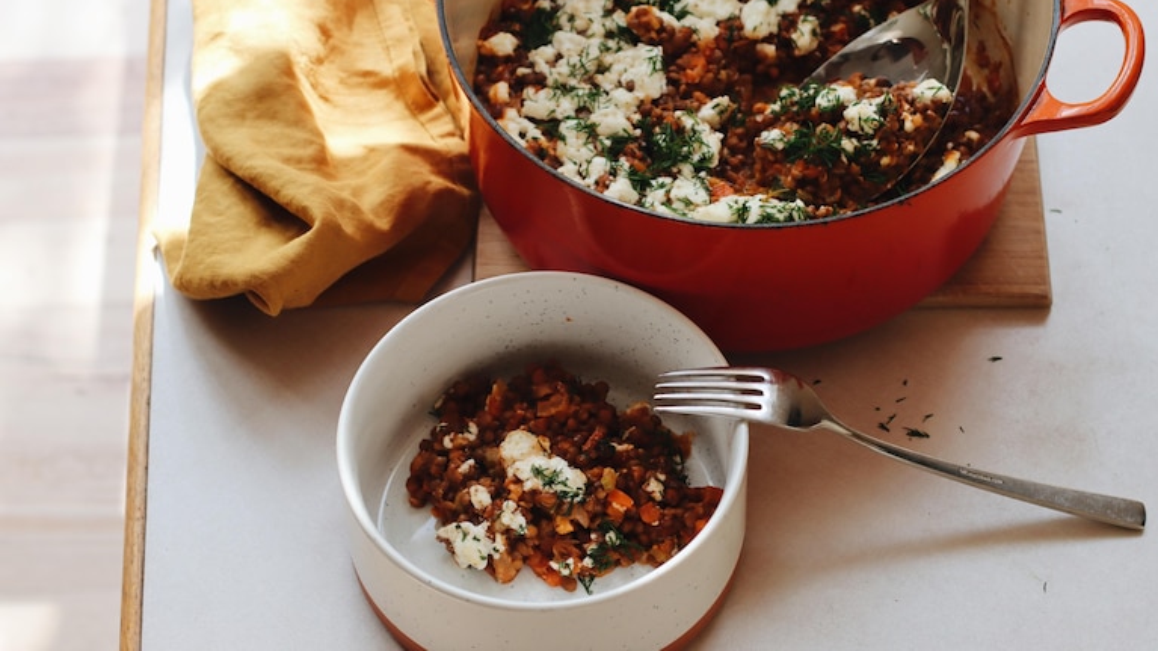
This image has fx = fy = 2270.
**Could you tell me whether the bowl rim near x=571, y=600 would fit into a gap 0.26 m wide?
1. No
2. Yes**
2.

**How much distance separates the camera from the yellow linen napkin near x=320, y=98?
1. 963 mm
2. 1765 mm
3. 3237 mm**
1.

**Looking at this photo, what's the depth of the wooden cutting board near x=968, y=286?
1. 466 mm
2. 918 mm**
2.

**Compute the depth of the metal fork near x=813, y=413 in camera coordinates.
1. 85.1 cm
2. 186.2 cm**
1.

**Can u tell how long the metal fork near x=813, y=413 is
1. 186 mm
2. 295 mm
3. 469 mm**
1.

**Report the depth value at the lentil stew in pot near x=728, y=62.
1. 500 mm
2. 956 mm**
2.

